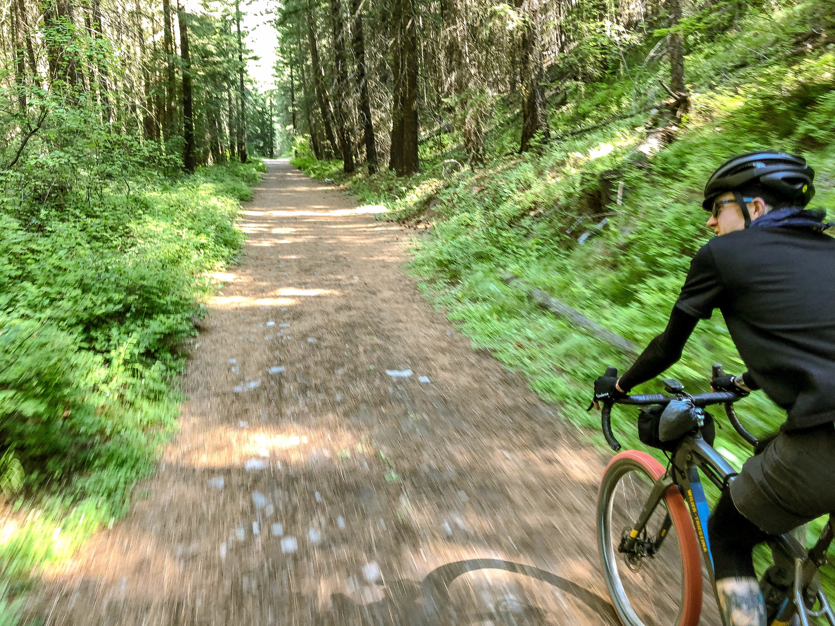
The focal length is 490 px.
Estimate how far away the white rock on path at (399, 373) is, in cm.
566.4
